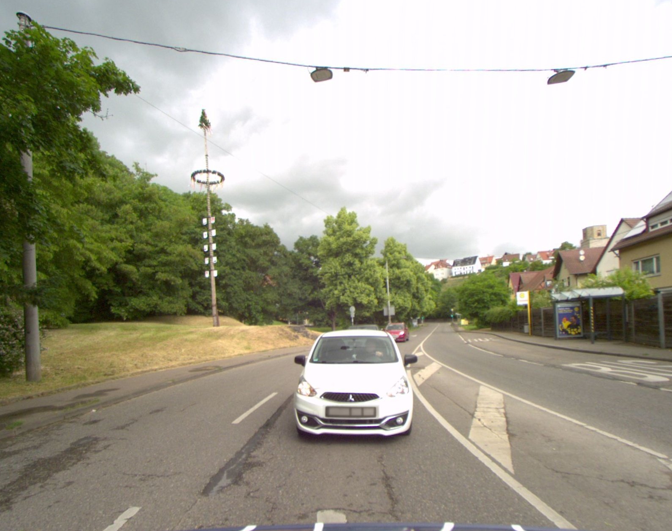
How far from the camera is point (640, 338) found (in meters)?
16.9

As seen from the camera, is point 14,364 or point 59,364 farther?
point 59,364

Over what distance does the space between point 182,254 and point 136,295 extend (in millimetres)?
6524

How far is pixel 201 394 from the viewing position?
368 inches

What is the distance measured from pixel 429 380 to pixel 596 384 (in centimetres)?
413

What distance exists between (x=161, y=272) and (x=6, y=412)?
3146 centimetres

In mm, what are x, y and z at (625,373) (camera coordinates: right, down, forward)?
(8240, 3108, 11003)

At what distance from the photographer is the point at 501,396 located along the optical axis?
8.27 meters

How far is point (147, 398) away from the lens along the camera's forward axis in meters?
8.84

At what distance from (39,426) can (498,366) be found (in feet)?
45.0

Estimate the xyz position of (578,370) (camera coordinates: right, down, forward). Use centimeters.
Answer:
(769, 335, 1222)

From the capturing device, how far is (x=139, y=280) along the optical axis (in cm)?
3623

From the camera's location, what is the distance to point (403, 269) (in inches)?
2326

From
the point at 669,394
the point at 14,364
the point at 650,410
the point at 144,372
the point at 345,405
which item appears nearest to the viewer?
the point at 345,405

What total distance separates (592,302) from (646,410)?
13.5 meters

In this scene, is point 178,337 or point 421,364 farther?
point 178,337

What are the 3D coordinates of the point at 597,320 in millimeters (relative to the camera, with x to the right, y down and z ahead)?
(14224, 3073, 21471)

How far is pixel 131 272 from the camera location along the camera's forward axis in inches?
1352

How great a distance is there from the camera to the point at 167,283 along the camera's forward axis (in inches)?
1621

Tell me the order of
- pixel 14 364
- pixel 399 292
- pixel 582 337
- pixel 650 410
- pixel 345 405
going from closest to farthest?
pixel 345 405
pixel 650 410
pixel 14 364
pixel 582 337
pixel 399 292

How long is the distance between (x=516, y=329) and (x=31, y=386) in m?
37.9

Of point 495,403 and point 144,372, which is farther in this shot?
point 144,372

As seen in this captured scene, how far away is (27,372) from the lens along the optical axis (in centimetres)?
1106
